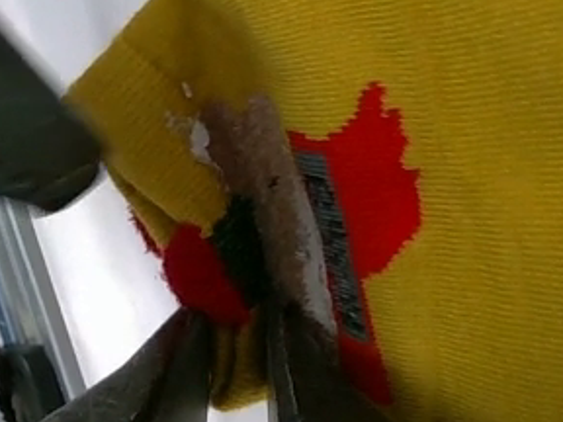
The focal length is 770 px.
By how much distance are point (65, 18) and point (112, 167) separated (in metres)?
0.095

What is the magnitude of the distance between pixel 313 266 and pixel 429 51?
0.045 m

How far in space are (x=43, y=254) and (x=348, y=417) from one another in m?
0.219

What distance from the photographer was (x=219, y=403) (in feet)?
0.472

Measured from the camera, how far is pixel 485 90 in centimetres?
9.2

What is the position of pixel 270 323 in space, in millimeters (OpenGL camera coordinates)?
(-2, -20, -137)

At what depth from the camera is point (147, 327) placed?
224 millimetres

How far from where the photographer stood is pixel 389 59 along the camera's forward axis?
0.329 feet

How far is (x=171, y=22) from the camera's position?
13.0cm

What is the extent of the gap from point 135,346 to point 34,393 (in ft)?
0.345

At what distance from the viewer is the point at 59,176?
3.95 inches

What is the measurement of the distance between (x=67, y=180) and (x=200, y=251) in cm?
3.9

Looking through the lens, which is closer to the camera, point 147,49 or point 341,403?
point 341,403

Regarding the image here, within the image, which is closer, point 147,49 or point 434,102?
point 434,102

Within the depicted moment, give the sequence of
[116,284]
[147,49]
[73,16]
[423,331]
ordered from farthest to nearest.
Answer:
[116,284] > [73,16] > [147,49] > [423,331]

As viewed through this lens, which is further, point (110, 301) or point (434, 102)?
point (110, 301)

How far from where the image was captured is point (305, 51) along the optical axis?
111mm

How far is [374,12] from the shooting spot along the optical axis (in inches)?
3.93

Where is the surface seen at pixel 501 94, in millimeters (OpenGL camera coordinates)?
(26, 14, -90)

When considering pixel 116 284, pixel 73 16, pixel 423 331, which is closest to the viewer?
pixel 423 331

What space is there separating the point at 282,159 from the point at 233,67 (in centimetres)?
1.7

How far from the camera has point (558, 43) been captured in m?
0.084

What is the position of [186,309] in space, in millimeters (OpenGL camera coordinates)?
(-17, -18, -137)
